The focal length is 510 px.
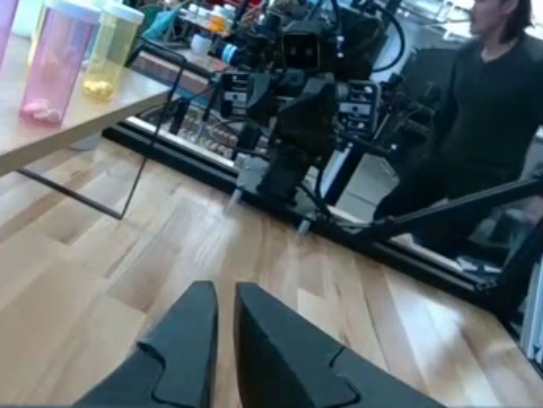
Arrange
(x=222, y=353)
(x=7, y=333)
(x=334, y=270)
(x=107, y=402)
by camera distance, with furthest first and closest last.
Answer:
(x=334, y=270)
(x=222, y=353)
(x=7, y=333)
(x=107, y=402)

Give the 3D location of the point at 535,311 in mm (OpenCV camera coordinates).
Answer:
(345, 143, 736)

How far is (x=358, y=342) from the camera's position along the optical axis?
1.717ft

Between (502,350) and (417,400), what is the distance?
69.5 centimetres

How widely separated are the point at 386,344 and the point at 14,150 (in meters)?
0.447

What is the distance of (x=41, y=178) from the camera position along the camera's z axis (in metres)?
0.520

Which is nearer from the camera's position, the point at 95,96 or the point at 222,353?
the point at 95,96

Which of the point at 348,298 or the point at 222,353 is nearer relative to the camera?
the point at 222,353

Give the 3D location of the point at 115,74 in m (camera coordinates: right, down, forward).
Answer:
(-0.112, -0.093, 0.356)

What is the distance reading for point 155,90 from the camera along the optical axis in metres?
0.432

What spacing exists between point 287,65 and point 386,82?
0.118m

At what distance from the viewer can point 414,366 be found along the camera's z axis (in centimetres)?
53.1

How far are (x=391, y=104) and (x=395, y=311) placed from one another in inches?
9.62

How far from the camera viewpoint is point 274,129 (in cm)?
72.7

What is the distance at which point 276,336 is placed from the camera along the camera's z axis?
0.258 feet

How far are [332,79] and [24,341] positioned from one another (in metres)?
0.463

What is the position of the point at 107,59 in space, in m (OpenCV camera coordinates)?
(-0.115, -0.102, 0.347)

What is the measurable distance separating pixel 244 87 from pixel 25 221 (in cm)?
32.6

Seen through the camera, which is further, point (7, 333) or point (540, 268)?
point (540, 268)

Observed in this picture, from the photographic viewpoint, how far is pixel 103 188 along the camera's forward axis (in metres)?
0.572

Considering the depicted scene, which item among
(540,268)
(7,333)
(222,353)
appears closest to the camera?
(7,333)

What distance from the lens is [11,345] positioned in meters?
0.296

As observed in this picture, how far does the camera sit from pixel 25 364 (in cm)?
28.9
